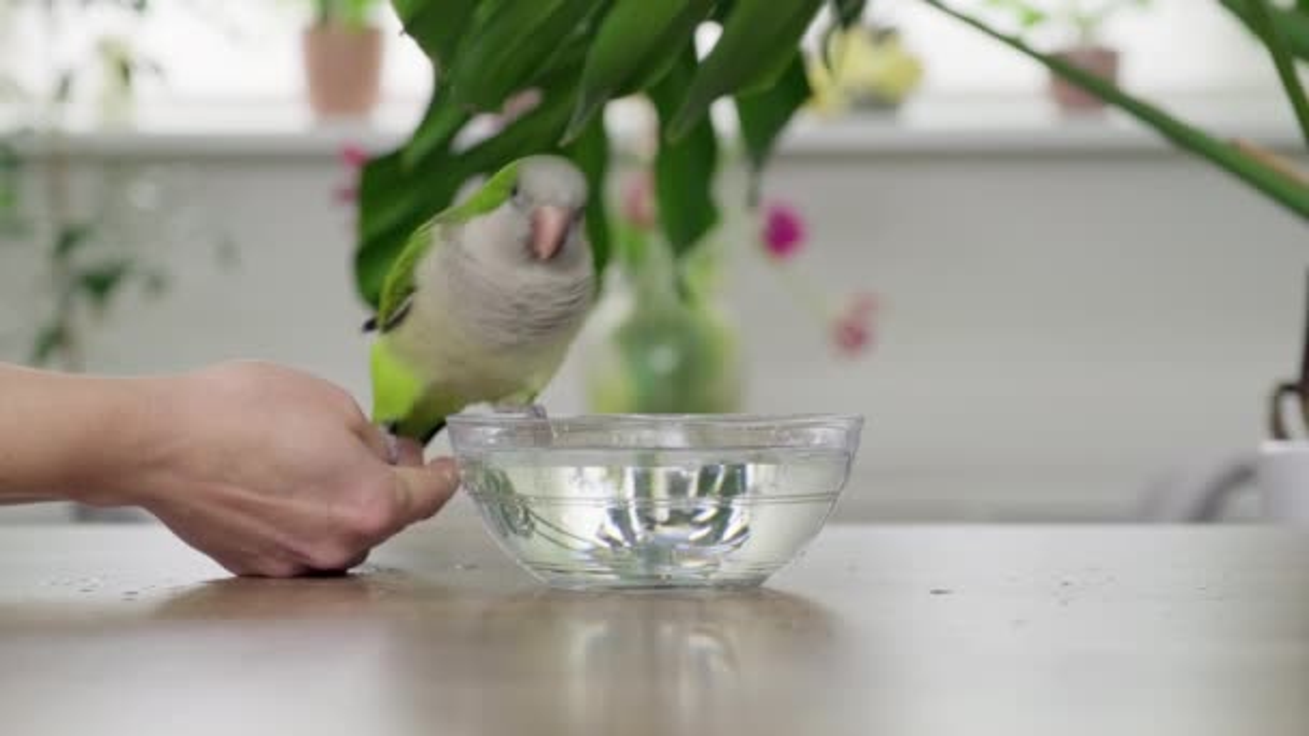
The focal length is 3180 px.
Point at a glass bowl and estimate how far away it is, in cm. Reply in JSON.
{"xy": [655, 491], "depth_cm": 122.3}
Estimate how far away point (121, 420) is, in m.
1.292
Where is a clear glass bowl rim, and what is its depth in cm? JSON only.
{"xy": [636, 422], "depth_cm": 129.6}
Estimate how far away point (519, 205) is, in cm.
142.0
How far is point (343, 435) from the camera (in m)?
1.309
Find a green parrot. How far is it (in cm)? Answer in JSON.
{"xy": [483, 300], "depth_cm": 143.8}
